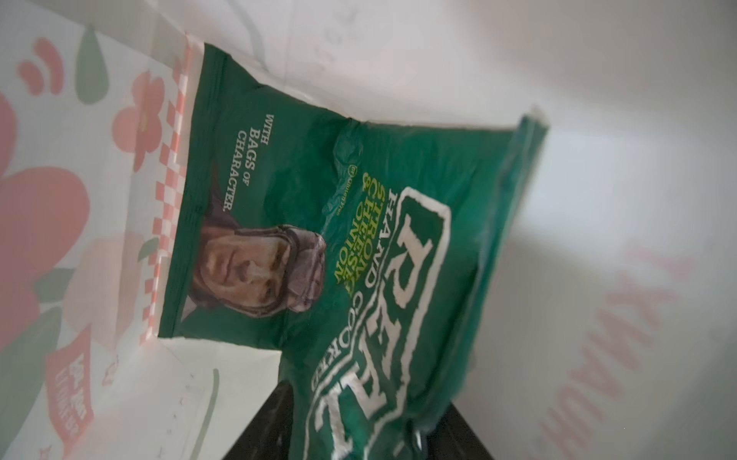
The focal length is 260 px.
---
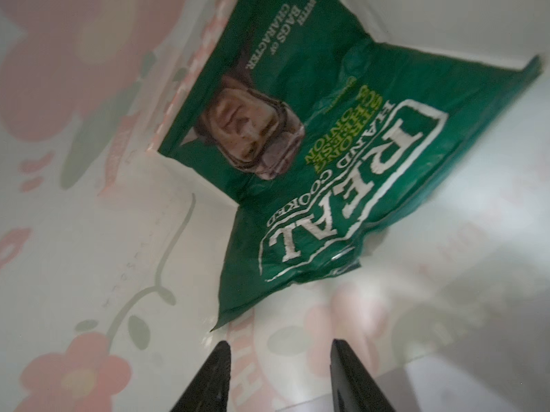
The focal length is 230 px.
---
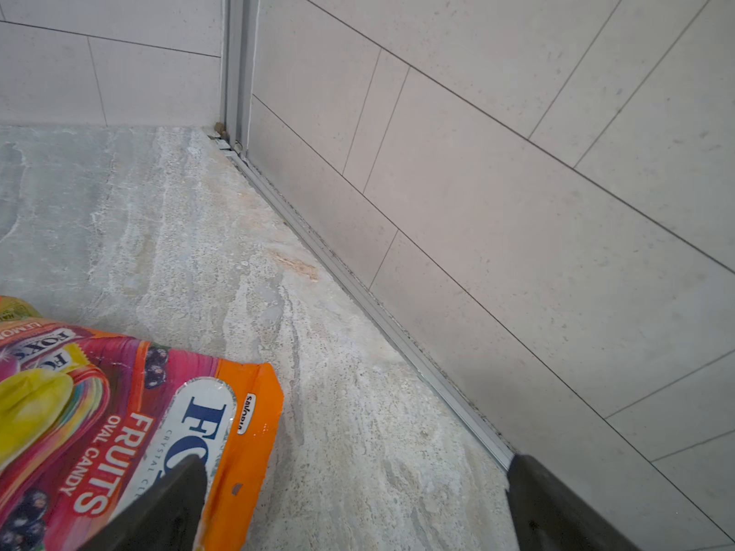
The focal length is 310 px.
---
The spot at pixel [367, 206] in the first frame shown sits 130 millimetres from the camera.
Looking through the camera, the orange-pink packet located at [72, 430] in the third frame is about 138 millimetres away.
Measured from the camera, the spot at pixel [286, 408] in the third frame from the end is 82 millimetres away.
